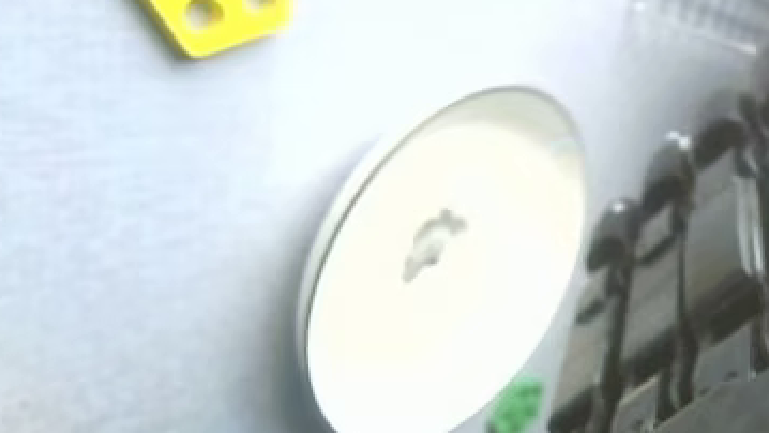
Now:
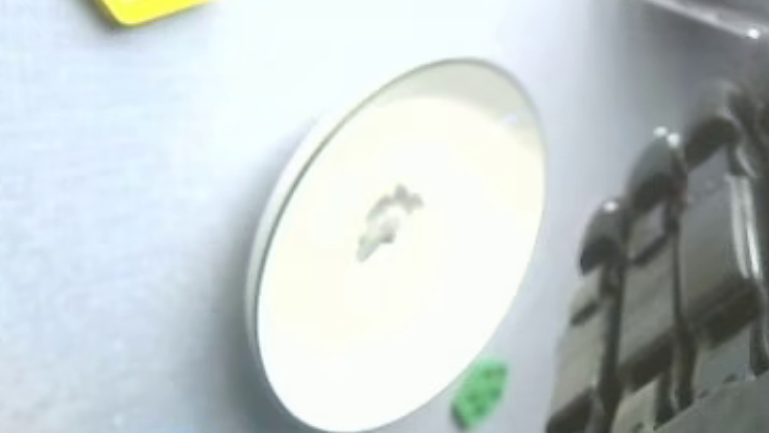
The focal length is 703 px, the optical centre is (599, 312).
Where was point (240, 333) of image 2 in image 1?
[291, 351]
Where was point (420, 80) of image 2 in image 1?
[470, 109]
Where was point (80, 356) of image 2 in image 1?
[138, 374]
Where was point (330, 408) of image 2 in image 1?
[371, 424]
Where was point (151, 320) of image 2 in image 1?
[205, 339]
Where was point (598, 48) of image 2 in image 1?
[640, 74]
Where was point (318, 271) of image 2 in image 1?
[365, 292]
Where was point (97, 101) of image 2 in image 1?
[164, 130]
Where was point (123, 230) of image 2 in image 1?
[183, 253]
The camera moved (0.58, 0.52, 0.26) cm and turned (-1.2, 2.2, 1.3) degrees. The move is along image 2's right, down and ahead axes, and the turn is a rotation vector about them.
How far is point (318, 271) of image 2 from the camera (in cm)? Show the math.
Match in image 1: (365, 292)
Lens distortion: small
With the camera's turn undone = (365, 292) rotated by (1.2, -2.2, -1.3) degrees = (334, 283)
Disparity in x = 334 - 318 = 16 px
Pixels from centre = 334 - 599 = -265 px
Depth = (focal length * move right - pixels from centre * move ahead) / disparity = (703 * 0.58 - (-265) * 0.26) / 16 = (407.74 - (-68.9)) / 16 = 476.64 / 16 = 29.8 cm
